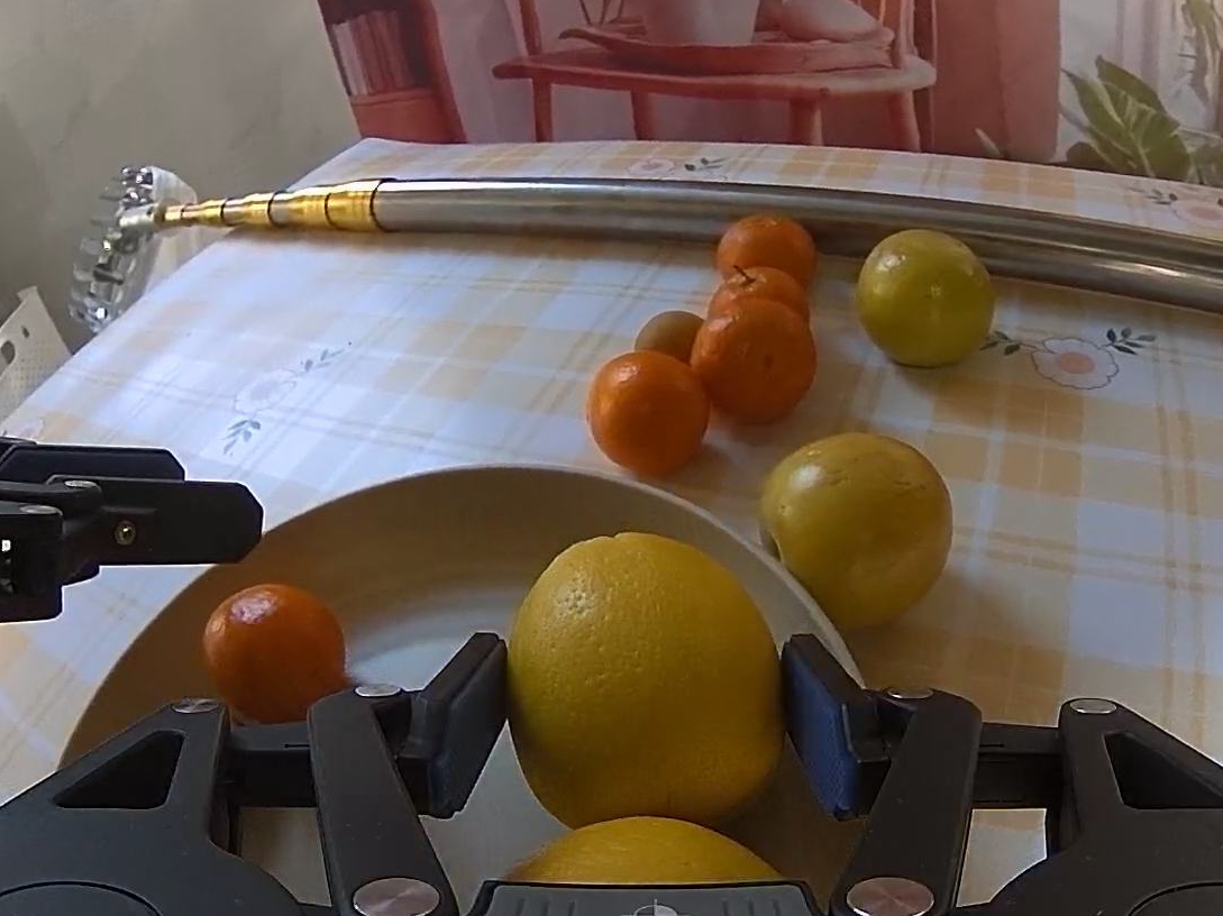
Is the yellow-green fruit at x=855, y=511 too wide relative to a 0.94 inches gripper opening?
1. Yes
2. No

1. Yes

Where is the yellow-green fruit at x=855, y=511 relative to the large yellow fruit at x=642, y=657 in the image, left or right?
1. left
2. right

2. right

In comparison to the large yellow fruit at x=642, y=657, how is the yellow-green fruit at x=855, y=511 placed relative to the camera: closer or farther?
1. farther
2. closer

1. farther

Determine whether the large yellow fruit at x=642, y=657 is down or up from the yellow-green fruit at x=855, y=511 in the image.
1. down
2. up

1. down

